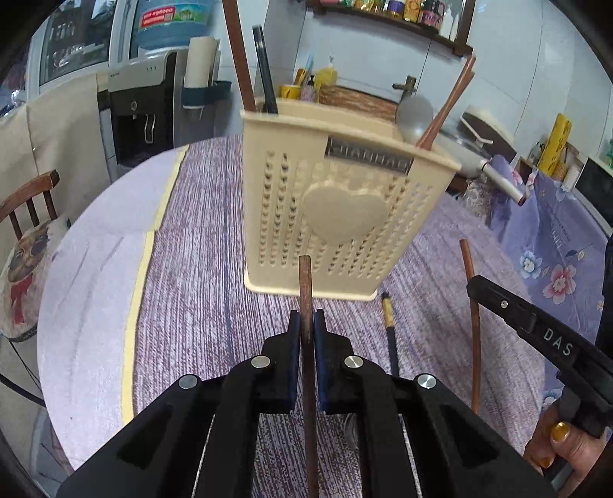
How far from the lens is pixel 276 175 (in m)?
0.127

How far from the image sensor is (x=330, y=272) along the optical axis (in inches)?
7.71

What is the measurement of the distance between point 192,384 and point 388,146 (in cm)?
14.1

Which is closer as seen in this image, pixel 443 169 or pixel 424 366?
pixel 443 169

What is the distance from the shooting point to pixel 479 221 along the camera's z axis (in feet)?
1.411

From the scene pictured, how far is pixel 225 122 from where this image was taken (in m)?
0.749

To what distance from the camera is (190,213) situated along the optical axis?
10.52 inches

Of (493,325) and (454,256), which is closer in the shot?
(493,325)

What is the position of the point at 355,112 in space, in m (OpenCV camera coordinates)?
(0.148, -0.447, 0.614)

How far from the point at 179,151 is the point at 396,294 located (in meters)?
0.458

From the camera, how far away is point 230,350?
0.167 m

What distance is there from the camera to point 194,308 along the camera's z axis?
18.4cm

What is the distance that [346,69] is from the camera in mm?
815

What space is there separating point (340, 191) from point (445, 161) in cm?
7.0

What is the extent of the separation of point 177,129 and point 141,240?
56.5 centimetres

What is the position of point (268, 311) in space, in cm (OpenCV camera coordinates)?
(-3.4, 4.7, 19.8)

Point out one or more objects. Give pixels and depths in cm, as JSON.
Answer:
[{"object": "holder", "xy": [337, 215], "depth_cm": 14.8}]

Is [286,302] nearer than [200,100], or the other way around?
[286,302]
